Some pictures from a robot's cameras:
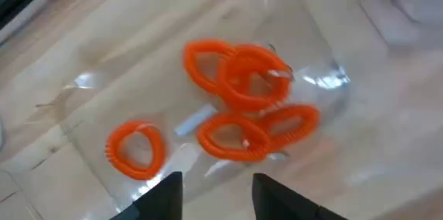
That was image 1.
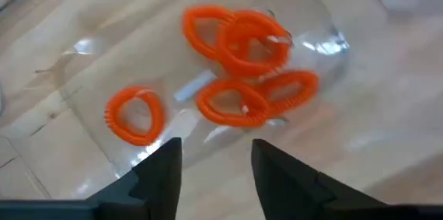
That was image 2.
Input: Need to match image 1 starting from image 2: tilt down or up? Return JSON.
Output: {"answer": "up"}
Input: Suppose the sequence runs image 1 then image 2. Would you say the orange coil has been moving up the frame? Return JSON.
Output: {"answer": "yes"}
